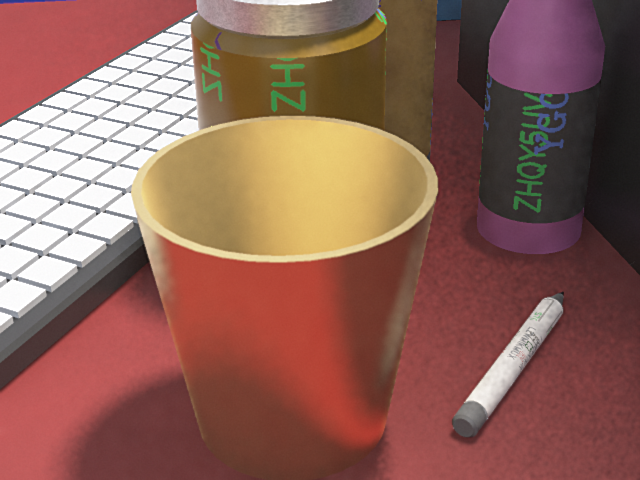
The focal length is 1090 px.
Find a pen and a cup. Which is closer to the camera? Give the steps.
Pen: at (507, 367), depth ≈ 38.0 cm
Cup: at (292, 320), depth ≈ 30.1 cm
Comparison: 30.1 < 38.0
Closer to the camera: cup
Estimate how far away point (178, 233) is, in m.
0.35
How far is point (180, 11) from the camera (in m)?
0.72
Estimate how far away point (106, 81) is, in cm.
58.2
